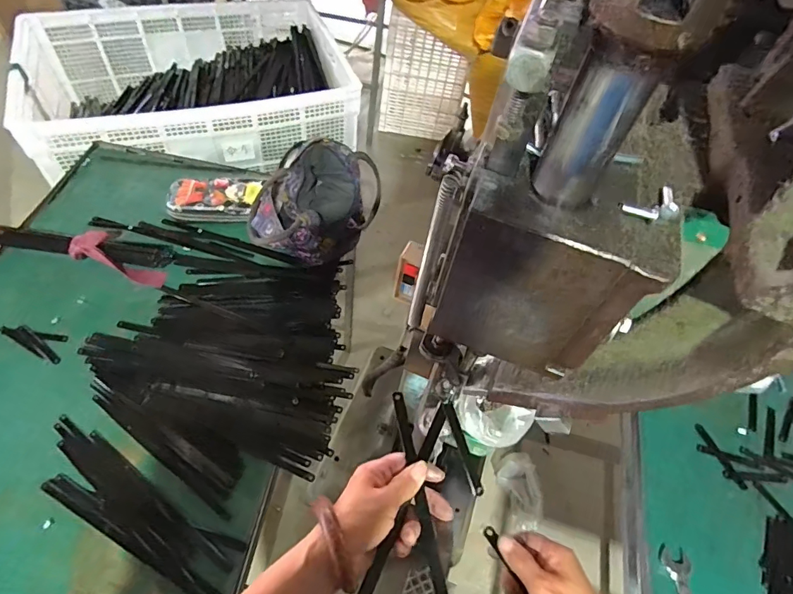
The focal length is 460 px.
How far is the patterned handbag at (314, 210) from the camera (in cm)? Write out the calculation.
Edges: (340, 142), (291, 256)
Actual span ~ 24.7 cm
Apparent span = sqrt((340 - 291)**2 + (256 - 142)**2) = 124 px
Depth = focal length * actual span / apparent span = 460 * 24.7 / 124 = 91.6 cm
